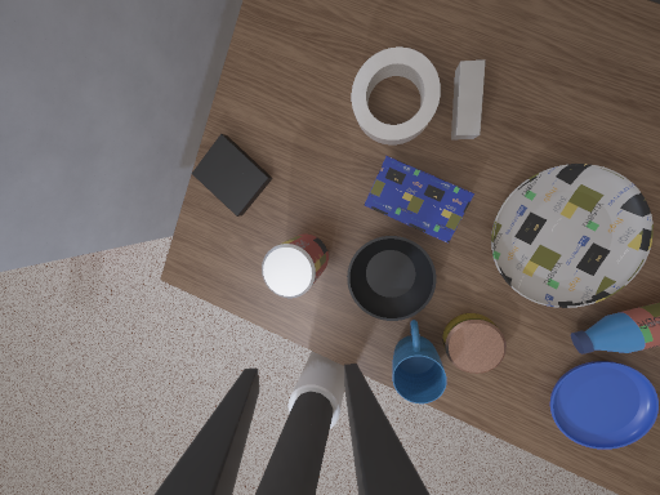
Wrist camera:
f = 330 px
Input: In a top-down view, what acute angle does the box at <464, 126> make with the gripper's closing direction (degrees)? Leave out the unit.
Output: 88
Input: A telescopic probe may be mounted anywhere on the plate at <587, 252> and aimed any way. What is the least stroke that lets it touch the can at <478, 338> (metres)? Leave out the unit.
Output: 0.056
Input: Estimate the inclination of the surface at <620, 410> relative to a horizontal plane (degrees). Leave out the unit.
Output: 0
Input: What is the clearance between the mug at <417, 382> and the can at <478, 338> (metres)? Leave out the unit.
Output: 0.011
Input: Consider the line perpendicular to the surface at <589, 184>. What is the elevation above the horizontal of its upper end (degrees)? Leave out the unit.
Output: 69
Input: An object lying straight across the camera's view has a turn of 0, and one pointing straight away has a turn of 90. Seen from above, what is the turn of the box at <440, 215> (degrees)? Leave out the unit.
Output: 24
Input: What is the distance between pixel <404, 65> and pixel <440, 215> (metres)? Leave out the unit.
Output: 0.204
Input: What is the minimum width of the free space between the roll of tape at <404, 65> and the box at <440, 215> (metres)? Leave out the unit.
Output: 0.019
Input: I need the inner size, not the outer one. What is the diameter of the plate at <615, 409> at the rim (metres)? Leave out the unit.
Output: 0.134
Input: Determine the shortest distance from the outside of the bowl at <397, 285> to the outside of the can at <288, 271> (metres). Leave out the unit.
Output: 0.036
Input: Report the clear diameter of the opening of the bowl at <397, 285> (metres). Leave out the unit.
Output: 0.121
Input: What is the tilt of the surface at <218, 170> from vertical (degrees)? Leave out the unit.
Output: 90
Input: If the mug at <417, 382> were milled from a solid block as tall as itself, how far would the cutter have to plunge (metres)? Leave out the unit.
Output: 0.071
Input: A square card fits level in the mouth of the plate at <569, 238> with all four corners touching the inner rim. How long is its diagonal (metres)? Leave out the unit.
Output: 0.193
